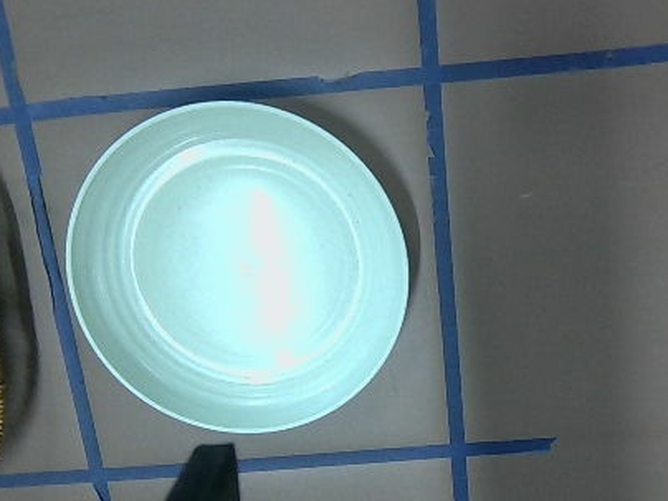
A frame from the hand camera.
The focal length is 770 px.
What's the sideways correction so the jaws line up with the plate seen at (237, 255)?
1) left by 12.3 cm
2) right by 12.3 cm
1
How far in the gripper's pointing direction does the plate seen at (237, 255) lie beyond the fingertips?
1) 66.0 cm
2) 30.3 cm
2
